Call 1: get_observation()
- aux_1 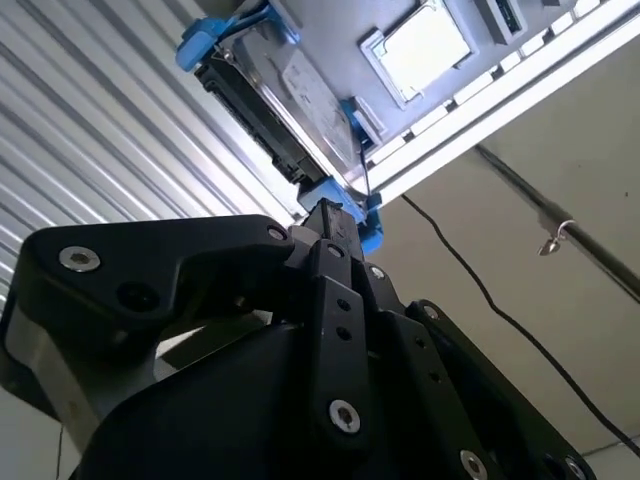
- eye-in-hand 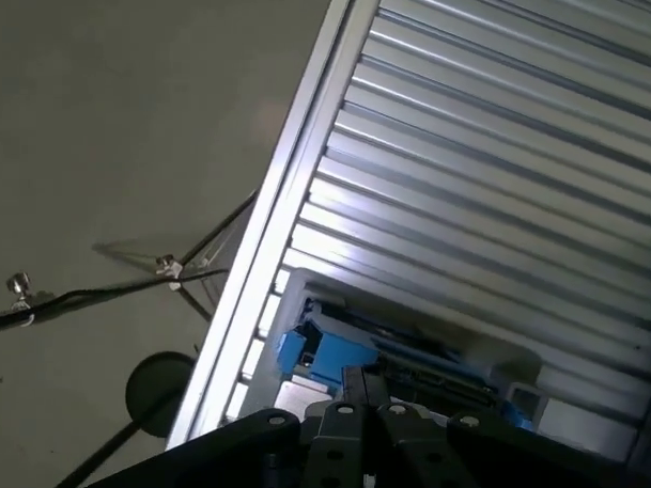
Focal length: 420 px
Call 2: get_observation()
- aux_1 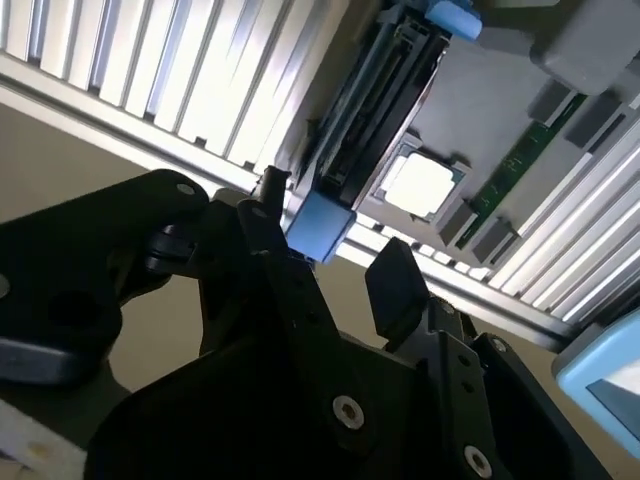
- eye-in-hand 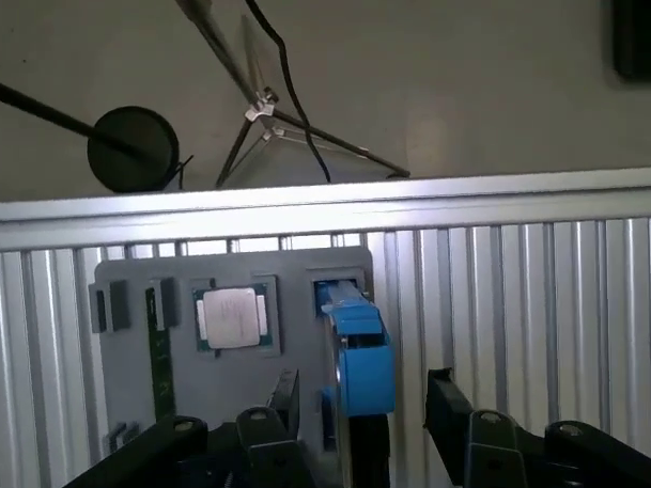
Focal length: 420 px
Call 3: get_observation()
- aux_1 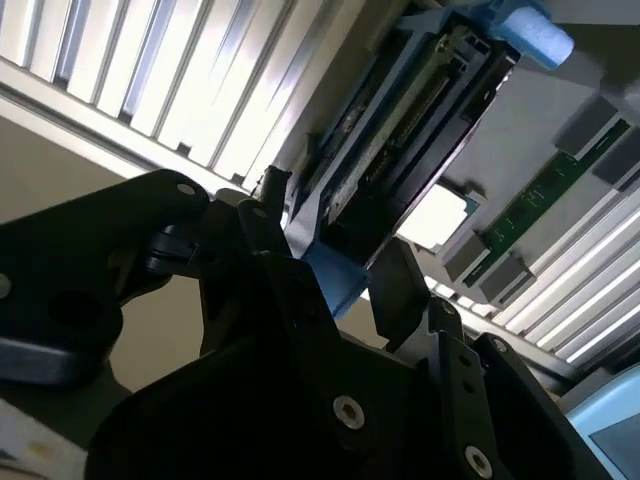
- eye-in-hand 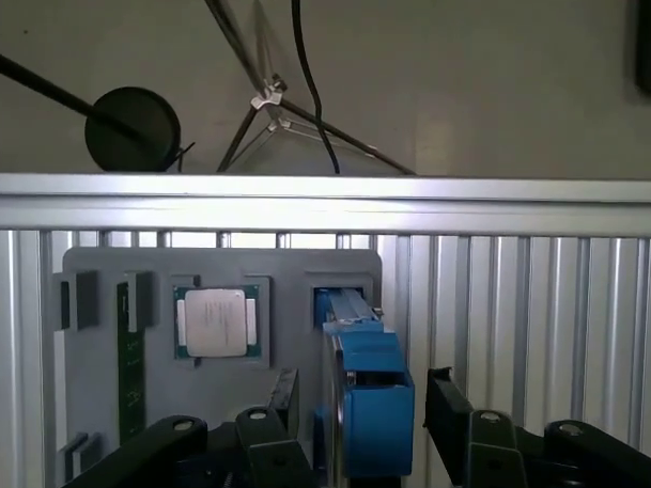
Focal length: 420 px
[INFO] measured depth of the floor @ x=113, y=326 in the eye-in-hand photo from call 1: 118.9 centimetres
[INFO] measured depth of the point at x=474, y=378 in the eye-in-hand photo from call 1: 21.1 centimetres
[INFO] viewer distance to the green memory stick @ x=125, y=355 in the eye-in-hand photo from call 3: 25.1 centimetres
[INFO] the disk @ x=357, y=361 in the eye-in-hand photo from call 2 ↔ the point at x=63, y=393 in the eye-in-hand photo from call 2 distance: 28.1 centimetres
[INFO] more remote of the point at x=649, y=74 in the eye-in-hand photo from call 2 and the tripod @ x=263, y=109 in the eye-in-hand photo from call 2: The point at x=649, y=74 in the eye-in-hand photo from call 2
